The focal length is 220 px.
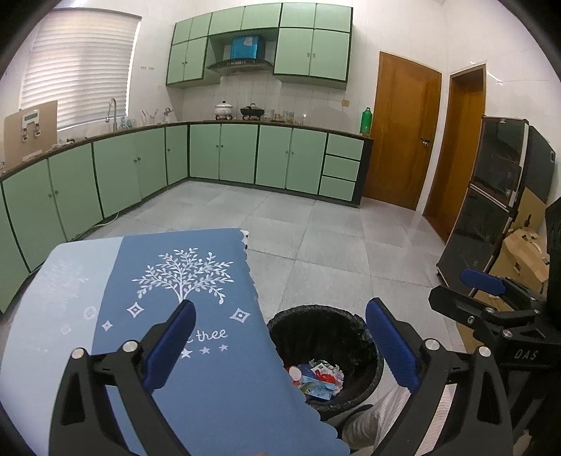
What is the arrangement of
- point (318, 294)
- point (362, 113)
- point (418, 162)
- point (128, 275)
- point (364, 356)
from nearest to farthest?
point (128, 275)
point (364, 356)
point (318, 294)
point (362, 113)
point (418, 162)

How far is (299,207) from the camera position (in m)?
2.05

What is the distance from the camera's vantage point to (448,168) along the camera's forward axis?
6.453ft

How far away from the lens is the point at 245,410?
195 millimetres

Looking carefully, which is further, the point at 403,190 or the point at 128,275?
the point at 403,190

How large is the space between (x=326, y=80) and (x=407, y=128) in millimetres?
1159

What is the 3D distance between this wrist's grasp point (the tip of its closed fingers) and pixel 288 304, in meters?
0.93

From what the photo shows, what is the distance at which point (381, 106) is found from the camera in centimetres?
202.0

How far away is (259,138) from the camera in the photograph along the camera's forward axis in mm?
2111

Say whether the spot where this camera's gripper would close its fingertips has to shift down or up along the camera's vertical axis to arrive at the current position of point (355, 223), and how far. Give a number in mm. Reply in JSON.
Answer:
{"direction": "up", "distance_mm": 168}

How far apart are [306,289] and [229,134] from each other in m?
1.92

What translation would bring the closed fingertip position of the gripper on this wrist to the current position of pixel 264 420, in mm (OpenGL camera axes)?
(-18, -182, -56)

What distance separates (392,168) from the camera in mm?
2352

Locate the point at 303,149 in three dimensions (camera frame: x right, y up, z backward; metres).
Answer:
(0.236, 0.908, -2.063)

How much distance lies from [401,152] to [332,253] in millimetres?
1846

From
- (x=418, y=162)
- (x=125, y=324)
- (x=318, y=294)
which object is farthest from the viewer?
(x=418, y=162)

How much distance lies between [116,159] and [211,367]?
193.6 centimetres

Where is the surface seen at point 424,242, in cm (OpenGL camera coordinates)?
(137.7, -3.8, -172.2)

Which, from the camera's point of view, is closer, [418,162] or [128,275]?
[128,275]

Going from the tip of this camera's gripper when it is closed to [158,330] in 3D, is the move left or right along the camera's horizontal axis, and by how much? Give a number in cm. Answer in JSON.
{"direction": "left", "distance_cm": 5.3}

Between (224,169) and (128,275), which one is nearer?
(128,275)

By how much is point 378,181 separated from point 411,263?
1447 millimetres

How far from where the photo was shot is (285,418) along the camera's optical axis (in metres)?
0.19

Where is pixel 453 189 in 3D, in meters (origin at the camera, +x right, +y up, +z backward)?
(2.048, 0.581, -1.886)

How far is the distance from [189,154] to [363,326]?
2645 millimetres

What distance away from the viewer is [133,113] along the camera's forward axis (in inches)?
69.55

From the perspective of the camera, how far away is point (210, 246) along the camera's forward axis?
1.593 ft
